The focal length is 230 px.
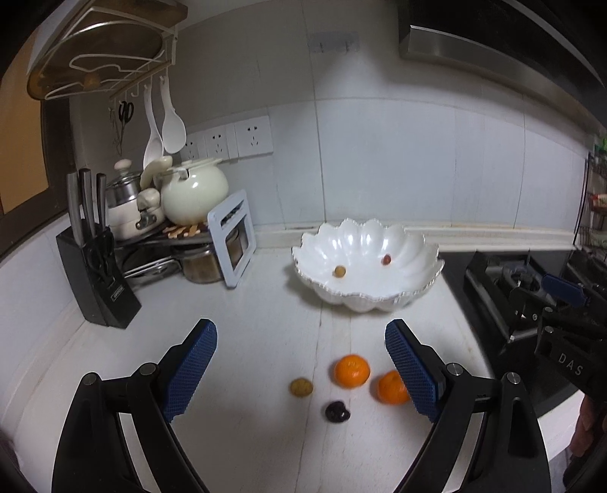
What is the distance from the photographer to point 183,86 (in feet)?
1.384

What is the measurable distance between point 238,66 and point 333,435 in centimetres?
69.7

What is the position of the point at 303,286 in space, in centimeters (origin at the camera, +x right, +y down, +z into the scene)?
(0.6, 5.7, 46.0)

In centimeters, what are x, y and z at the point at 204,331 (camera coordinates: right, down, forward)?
(-4.3, 3.3, 9.5)

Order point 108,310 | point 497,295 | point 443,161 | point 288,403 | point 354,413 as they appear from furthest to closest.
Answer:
point 443,161 > point 108,310 > point 497,295 > point 288,403 > point 354,413

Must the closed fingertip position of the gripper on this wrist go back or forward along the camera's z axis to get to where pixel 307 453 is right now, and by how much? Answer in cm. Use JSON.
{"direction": "forward", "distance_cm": 5.7}

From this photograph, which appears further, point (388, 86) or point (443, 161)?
point (443, 161)

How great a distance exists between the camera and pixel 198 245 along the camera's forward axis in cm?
44.0

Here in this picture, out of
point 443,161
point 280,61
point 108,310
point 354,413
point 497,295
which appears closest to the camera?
point 354,413

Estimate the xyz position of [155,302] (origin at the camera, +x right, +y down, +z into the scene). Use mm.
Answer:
(-329, 102, 450)

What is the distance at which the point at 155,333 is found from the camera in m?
0.365

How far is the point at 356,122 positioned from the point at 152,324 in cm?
60.5

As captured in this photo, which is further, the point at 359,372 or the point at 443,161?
the point at 443,161

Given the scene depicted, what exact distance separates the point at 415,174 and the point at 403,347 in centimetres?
51.2

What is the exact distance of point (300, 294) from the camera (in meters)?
0.437

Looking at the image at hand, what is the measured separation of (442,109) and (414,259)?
1.195 feet

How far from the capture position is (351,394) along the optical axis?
25.1 centimetres

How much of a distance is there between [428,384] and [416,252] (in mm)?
443

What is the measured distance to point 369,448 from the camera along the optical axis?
182 millimetres

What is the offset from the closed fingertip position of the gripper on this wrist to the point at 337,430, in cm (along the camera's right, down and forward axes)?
(4.3, 16.3, 7.8)

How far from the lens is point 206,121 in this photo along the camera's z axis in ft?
1.550

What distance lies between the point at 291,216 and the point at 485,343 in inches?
19.92

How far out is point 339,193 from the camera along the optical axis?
1.756ft

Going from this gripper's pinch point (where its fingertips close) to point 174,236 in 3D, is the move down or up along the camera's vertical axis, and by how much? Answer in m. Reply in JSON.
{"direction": "up", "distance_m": 0.076}

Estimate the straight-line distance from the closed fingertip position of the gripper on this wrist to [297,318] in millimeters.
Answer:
262

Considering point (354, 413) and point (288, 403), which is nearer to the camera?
point (354, 413)

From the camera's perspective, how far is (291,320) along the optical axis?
1.248ft
